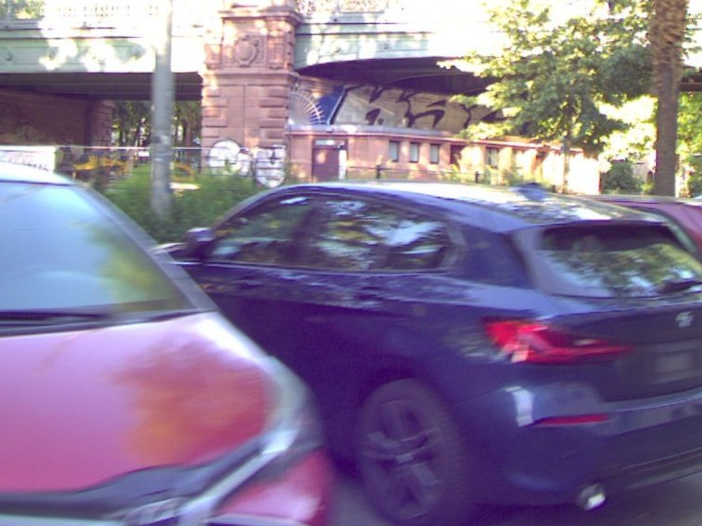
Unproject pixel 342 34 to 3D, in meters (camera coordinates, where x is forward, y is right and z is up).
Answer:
(28.70, -0.30, 6.99)

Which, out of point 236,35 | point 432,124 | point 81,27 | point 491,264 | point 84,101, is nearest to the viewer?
point 491,264

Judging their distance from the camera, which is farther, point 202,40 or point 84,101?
point 84,101

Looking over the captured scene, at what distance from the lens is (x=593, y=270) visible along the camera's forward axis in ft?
12.3

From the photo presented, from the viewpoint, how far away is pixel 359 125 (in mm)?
27549

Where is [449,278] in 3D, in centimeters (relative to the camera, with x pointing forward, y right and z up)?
(390, 41, -6)

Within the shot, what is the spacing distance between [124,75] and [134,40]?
3886 millimetres

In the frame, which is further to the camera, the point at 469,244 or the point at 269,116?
the point at 269,116

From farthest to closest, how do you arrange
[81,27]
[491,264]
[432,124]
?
[432,124] > [81,27] > [491,264]

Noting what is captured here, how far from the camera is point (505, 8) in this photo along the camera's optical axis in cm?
1915

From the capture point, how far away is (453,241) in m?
4.01

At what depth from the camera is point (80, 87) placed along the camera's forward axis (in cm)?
3773

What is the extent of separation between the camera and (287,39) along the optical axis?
27847mm

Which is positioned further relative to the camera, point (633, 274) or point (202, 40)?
point (202, 40)

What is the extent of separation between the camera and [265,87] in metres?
28.1

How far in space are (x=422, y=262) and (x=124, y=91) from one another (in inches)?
1537

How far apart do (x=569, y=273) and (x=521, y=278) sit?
0.64 feet

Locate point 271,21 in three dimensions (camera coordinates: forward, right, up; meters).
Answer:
(27.66, -2.46, 7.15)

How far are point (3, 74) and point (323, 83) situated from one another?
1362 cm

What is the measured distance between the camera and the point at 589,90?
1920 cm

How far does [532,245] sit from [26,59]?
30.4 meters

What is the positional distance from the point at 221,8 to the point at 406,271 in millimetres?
25324

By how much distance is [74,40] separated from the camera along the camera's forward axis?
30.5 meters
